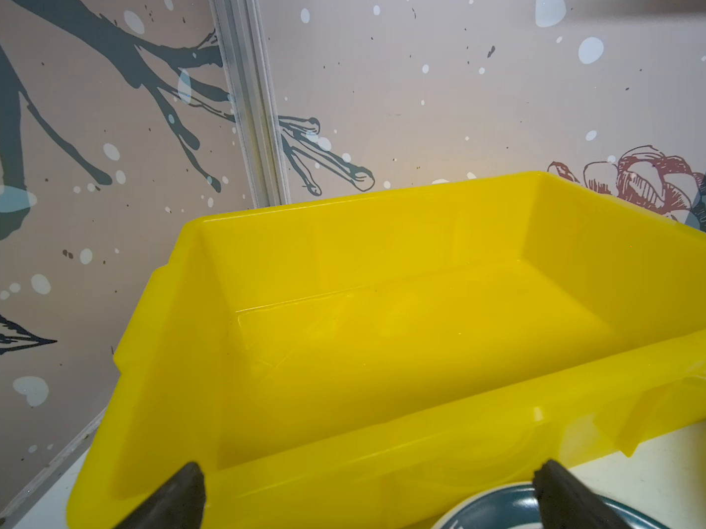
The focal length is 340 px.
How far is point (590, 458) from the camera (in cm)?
20.5
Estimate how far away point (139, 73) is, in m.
0.31
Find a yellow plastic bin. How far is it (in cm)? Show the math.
Position in the image: (371, 349)
Opposite edges: (385, 192), (483, 489)
Size in the image = √((483 - 385)² + (489 - 192)²) = 313 px
Physical size ≈ 24.0 cm
Distance = focal length × physical size / size in the image = 340 × 24.0 / 313 = 26.1 cm
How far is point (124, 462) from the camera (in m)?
0.12
